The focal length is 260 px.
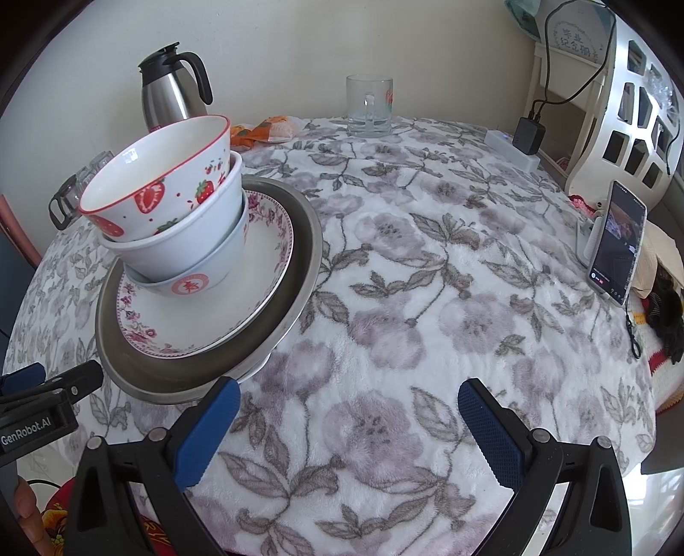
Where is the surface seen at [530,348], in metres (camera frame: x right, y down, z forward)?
(0.168, 0.043, 0.195)

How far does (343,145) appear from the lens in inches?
14.76

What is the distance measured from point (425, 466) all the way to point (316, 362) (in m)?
0.115

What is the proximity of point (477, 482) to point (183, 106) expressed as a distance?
660 mm

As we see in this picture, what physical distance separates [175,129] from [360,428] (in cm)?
27.2

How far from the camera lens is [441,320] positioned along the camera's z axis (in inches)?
8.48

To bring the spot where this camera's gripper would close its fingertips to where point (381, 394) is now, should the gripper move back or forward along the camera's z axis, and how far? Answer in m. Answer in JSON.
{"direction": "forward", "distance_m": 0.056}

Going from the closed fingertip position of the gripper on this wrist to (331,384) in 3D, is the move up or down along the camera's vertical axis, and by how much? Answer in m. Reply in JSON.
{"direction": "down", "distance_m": 0.026}

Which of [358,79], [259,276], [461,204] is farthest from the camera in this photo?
[358,79]

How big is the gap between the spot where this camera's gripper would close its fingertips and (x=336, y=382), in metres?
0.068

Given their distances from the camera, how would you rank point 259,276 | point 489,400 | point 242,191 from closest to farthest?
1. point 489,400
2. point 242,191
3. point 259,276

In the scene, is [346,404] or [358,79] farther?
[358,79]

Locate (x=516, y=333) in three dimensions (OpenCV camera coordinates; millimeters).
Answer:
(155, 29, 204)

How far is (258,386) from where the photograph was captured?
192mm

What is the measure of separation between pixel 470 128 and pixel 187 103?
0.586 metres

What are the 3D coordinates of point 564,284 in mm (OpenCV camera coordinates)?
(251, -20, 226)

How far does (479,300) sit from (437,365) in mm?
78

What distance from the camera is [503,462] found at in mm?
62

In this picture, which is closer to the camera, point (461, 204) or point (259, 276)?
point (259, 276)

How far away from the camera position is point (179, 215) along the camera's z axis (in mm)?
117

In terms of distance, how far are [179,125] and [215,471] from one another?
273 mm

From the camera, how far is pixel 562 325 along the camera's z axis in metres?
0.202

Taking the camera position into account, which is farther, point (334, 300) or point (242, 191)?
point (334, 300)

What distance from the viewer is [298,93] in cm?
44.7

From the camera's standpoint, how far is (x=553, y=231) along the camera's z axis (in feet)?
0.891

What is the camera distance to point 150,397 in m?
0.131

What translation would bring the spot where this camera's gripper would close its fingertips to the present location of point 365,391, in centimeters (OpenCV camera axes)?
(1.3, 3.0, 5.8)
